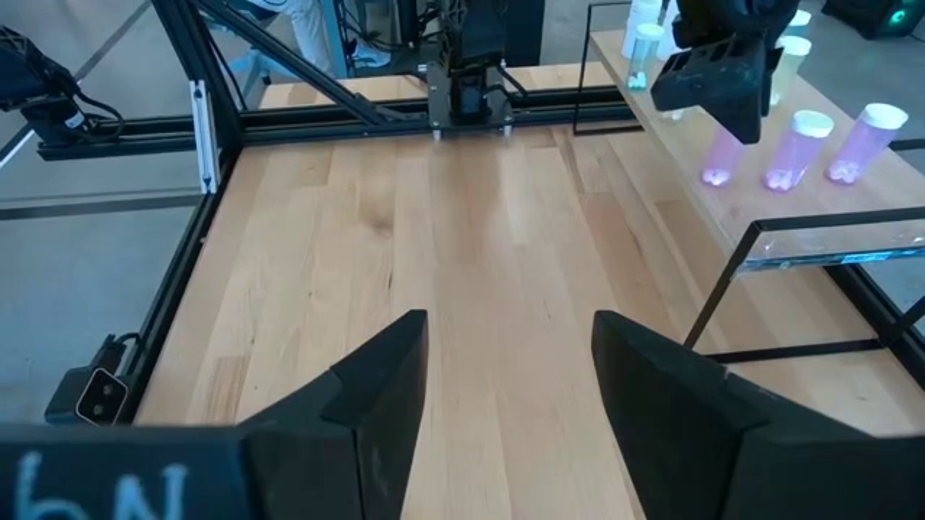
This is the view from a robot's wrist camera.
Query: Pulling a string tight with the pink bottle at (882, 120) as the anchor and the pink-topped bottle at (727, 149) as the far end, which way does it stretch in the image, left or right?
Result: left
Query: With the photo rotated by two full turns, is the pink-topped bottle at (727, 149) to the left or right of the pink bottle at (882, 120)?
Result: left
